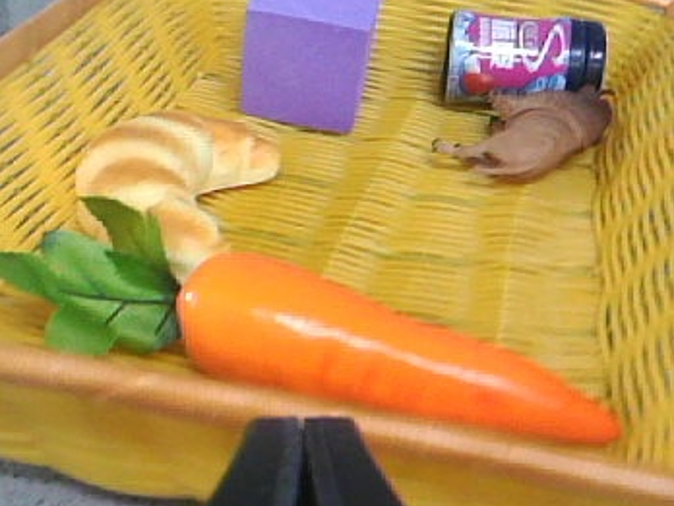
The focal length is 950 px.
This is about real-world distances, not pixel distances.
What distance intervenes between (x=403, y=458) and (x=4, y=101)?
0.228 meters

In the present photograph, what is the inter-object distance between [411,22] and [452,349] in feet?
0.940

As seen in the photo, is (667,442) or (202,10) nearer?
(667,442)

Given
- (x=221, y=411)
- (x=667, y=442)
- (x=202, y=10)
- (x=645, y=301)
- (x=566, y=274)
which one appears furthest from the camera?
(x=202, y=10)

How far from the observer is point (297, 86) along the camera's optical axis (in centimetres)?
46.3

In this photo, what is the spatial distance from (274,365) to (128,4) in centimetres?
24.3

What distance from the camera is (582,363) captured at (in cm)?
34.5

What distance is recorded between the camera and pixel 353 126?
1.593 ft

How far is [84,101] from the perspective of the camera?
0.413 metres

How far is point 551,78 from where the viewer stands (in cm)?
48.1

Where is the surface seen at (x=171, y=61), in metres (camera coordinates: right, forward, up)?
(-0.085, 0.489, 0.099)

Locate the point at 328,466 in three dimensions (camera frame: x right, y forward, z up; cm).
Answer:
(-0.1, 9.5, -2.1)

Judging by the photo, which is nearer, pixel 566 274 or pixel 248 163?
pixel 566 274

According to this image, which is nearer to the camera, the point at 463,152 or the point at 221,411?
the point at 221,411

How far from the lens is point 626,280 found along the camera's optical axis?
14.41 inches

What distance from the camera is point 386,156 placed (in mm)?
463

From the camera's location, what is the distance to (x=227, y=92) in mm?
502

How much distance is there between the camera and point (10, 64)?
14.64 inches

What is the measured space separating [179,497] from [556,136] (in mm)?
248

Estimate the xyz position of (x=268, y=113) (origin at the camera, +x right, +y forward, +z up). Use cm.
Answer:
(-3.5, 47.7, 7.0)

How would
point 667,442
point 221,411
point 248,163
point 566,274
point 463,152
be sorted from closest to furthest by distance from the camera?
point 221,411
point 667,442
point 566,274
point 248,163
point 463,152

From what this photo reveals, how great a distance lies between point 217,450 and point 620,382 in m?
0.153

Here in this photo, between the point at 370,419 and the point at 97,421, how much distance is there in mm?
72
